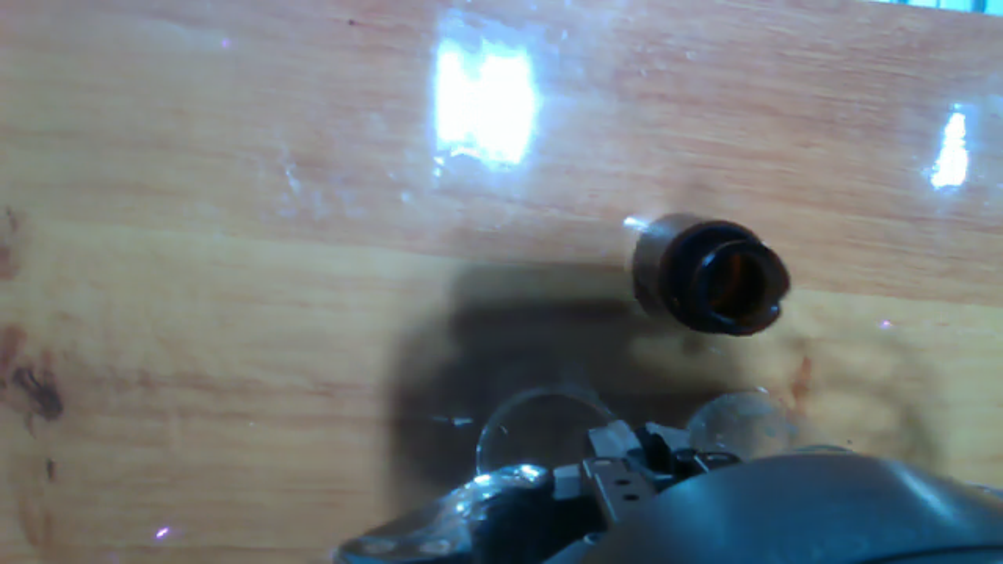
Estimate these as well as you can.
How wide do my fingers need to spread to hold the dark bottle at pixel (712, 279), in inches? 2 in
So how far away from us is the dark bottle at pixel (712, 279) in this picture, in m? 0.32 m
